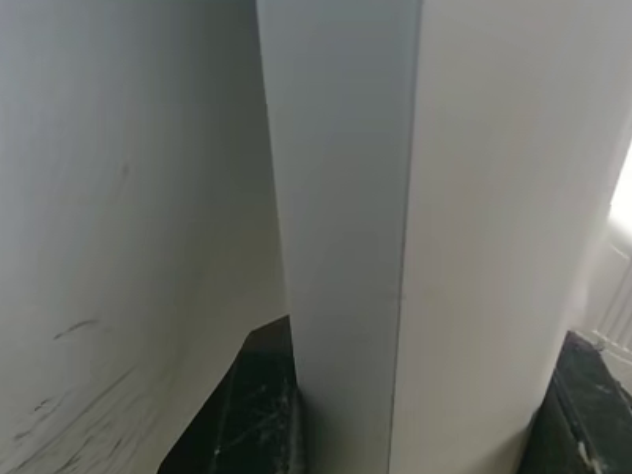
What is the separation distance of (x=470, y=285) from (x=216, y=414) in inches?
1.22

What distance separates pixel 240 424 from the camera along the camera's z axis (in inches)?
2.56

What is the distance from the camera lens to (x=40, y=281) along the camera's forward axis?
0.070 m

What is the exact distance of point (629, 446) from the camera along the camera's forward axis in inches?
2.32

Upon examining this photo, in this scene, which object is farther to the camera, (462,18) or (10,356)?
(10,356)

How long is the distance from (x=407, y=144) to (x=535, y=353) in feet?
0.087

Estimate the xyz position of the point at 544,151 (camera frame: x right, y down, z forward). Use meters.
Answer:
(0.019, -0.007, 0.052)

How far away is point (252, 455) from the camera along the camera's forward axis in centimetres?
6.1

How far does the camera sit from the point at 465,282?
0.057 m

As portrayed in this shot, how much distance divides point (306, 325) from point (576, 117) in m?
0.033

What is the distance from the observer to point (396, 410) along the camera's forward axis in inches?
2.56

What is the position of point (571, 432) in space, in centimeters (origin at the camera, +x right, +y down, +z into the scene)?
(2.6, 2.0, 6.1)

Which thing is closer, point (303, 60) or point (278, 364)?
point (303, 60)

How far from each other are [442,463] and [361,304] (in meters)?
0.024

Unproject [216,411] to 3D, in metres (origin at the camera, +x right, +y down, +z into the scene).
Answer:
(-0.011, 0.019, 0.068)

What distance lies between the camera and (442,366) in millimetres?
61

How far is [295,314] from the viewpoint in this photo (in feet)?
0.213

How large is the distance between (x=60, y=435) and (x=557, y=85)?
0.237ft

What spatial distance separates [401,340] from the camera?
0.197 ft
